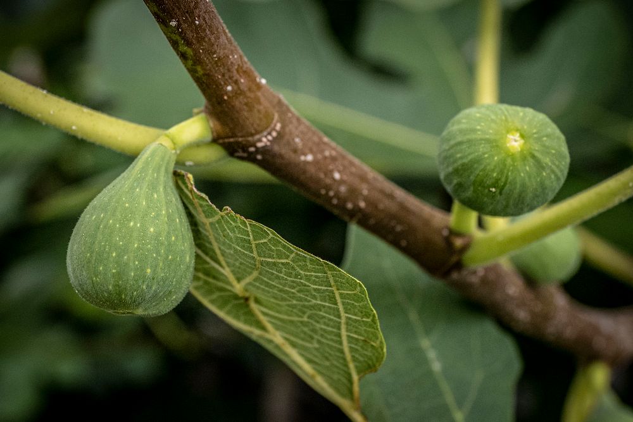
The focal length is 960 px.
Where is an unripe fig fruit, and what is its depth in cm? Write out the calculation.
Location: (135, 241)
Opposite edges: (118, 313), (156, 142)
Size in the image = sqrt((156 - 118)**2 + (313 - 142)**2) = 175 px
True size ~ 4.5 cm
Distance = focal length * true size / size in the image = 960 * 4.5 / 175 = 24.7 cm
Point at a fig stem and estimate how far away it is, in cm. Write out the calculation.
Location: (190, 132)
Opposite edges: (170, 140), (210, 124)
Size in the image = sqrt((210 - 170)**2 + (140 - 124)**2) = 43 px
True size ~ 1.2 cm
Distance = focal length * true size / size in the image = 960 * 1.2 / 43 = 26.8 cm
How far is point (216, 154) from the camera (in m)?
0.271
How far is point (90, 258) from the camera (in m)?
0.243
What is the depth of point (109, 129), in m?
0.262
